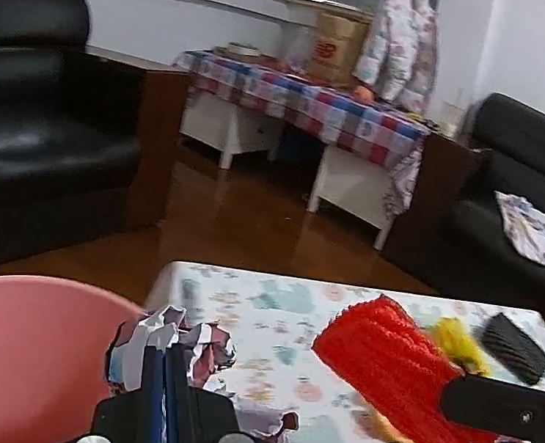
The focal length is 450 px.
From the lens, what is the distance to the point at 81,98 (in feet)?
4.556

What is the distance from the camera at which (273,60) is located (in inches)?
92.62

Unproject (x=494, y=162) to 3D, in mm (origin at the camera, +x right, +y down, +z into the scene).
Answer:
(1027, -272, 1885)

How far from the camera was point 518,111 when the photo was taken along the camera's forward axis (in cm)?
188.7

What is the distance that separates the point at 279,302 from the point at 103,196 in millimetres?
979

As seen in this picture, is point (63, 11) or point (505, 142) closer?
point (63, 11)

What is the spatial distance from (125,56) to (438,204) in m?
1.226

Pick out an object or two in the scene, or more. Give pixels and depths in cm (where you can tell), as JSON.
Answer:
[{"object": "black armchair", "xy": [14, 130], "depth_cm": 107.4}, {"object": "crumpled red-and-white paper ball", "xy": [136, 356]}]

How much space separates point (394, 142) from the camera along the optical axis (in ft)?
5.648

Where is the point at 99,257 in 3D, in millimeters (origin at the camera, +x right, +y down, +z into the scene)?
(-514, 105, 1278)

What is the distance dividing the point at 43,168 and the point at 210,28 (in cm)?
155.8

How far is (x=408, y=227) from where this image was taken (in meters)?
1.724

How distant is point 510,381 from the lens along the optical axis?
0.443 m

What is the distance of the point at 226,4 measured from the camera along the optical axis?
2.255 metres

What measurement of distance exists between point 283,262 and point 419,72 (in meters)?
1.224

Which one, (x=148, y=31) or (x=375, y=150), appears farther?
(x=148, y=31)

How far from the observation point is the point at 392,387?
181 millimetres

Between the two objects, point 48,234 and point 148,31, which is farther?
point 148,31
